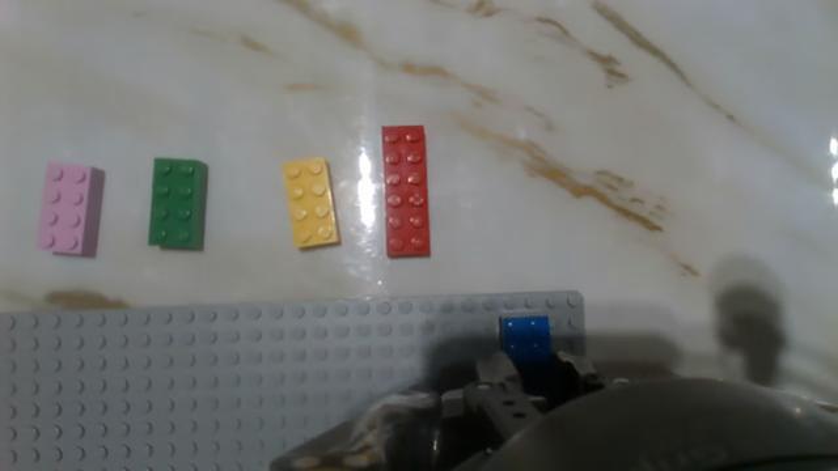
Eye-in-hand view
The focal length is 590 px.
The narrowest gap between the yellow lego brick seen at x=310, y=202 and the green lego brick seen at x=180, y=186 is 2.8 centimeters.
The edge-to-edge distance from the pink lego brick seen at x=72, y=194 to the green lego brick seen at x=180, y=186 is 2.0 centimeters.
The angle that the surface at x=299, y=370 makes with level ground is 1°.
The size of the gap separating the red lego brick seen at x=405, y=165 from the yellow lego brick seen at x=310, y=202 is 1.7 centimeters.
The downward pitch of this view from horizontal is 86°.
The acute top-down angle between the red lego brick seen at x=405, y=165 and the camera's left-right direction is 88°.
